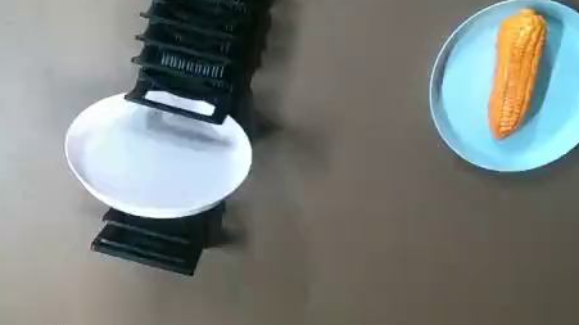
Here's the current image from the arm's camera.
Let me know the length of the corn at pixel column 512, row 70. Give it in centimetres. 12.8 cm.
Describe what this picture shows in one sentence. Black ribbed gripper fingers hold a white plate above a brown surface, with an orange ear of corn on a light blue plate at the upper right.
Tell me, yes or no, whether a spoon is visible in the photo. No, there is no spoon in view.
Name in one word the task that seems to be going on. Moving
